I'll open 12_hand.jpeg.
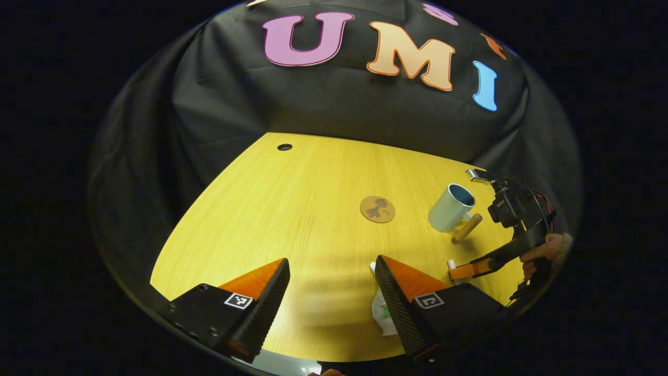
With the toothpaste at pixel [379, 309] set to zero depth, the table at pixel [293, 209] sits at 6.5 in.
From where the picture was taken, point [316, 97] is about 19.7 in away.
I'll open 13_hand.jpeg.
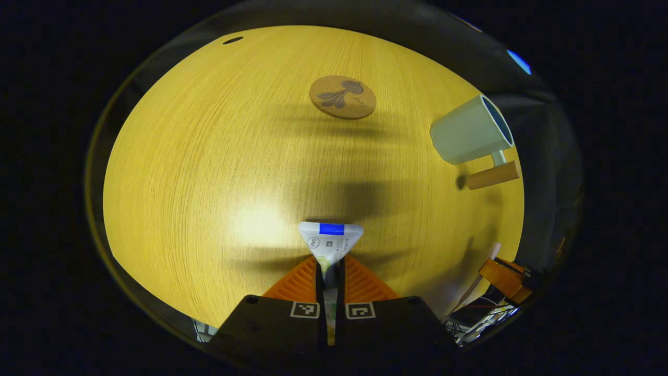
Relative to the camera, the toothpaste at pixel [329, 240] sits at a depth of 4.7 in.
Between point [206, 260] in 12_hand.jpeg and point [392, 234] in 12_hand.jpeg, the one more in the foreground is point [206, 260] in 12_hand.jpeg.
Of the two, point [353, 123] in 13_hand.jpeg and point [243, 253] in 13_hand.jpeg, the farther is point [353, 123] in 13_hand.jpeg.
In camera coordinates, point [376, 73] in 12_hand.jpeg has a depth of 16.1 in.
